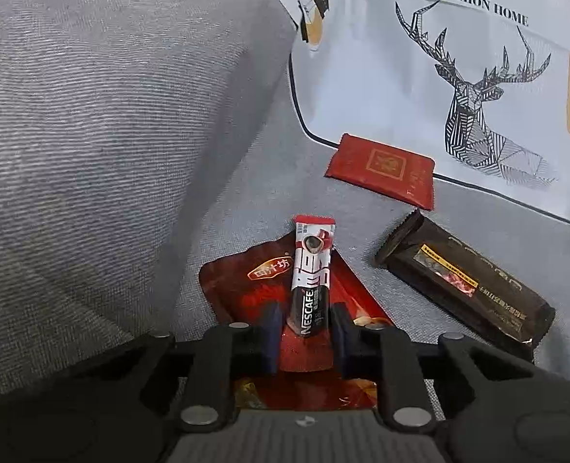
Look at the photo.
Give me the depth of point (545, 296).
201mm
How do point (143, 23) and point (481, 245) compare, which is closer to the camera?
point (143, 23)
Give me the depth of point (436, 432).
55mm
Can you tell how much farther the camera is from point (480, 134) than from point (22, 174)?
232mm
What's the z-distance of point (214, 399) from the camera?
67mm
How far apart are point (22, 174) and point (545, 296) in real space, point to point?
286mm
